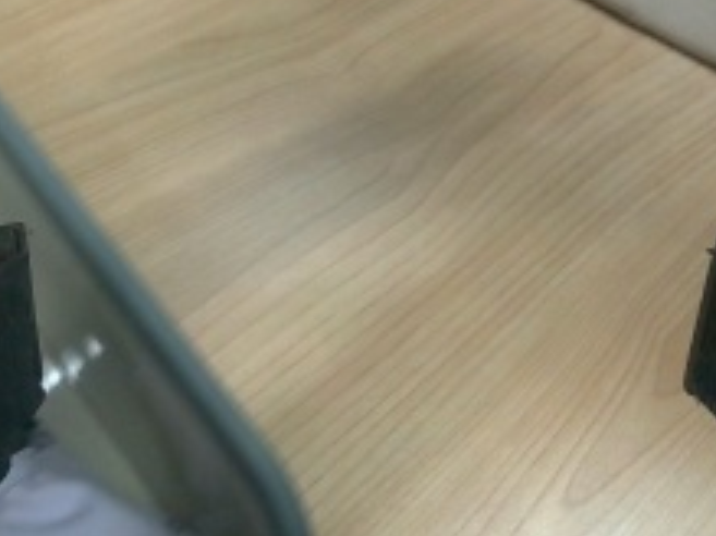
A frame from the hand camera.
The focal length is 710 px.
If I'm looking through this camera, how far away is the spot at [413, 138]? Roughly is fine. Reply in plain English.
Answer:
About 0.30 metres from the camera.
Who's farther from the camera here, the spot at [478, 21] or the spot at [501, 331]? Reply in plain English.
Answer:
The spot at [478, 21] is deeper.
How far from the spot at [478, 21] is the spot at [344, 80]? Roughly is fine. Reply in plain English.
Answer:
Close to 0.09 metres.
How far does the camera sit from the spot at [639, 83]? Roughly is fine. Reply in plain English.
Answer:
Roughly 0.35 metres.
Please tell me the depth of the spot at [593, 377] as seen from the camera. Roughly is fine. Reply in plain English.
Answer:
Depth: 0.26 metres.
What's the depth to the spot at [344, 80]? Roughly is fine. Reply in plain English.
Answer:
0.31 metres or so.
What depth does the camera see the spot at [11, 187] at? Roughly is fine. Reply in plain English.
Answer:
Around 0.15 metres.
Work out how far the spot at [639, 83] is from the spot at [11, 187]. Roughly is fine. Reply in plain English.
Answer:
Approximately 0.30 metres.
